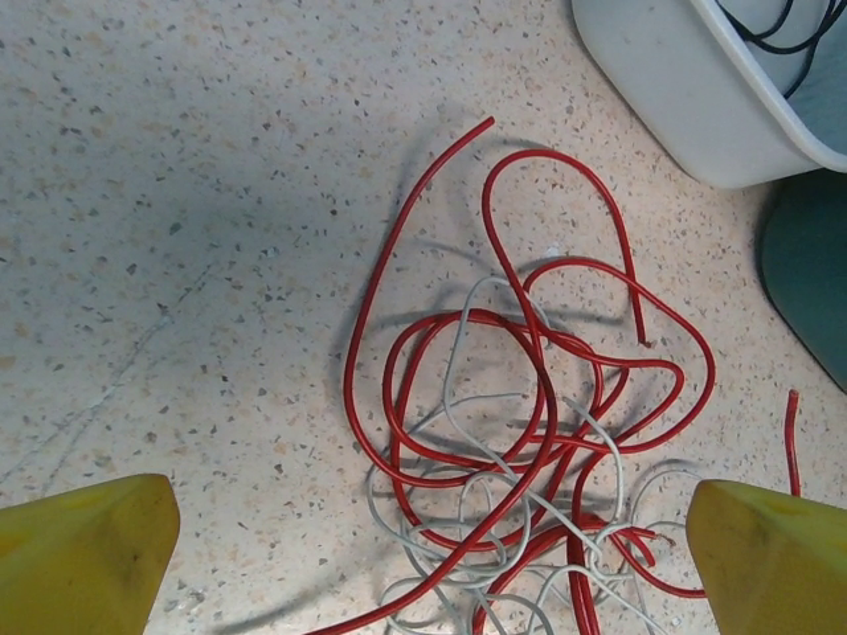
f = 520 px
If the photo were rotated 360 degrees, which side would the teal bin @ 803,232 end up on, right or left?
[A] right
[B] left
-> [A]
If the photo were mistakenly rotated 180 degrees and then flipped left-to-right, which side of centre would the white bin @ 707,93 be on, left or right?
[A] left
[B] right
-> [B]
